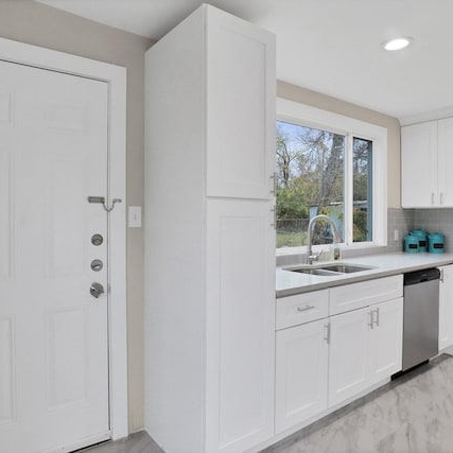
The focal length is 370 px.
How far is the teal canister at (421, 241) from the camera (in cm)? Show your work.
Opposite edges: (415, 228), (427, 252)
Actual size ≈ 27.5 cm
Apparent size = √((427 - 415)² + (252 - 228)²) = 27 px
Depth = focal length · actual size / apparent size = 370 · 27.5 / 27 = 376.9 cm
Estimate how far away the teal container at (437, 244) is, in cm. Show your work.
Opposite edges: (436, 232), (436, 253)
Actual size ≈ 22.1 cm
Apparent size = 253 - 232 = 21 px
Depth = focal length · actual size / apparent size = 370 · 22.1 / 21 = 389.4 cm
